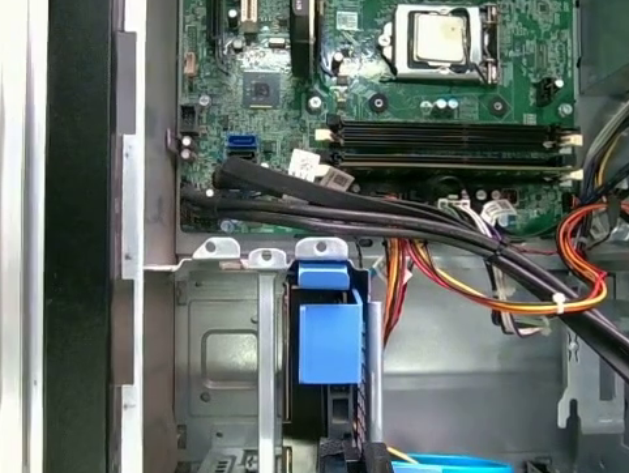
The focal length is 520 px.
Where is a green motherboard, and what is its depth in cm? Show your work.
Location: (240, 88)
Edges: (180, 62), (574, 62)
Span in the image = 574 − 180 = 394 px
Physical span ≈ 24.7 cm
Depth = focal length × physical span ÷ span in the image = 520 × 24.7 ÷ 394 = 32.6 cm
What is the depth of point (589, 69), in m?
0.33
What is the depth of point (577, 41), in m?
0.33
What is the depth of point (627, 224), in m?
0.31
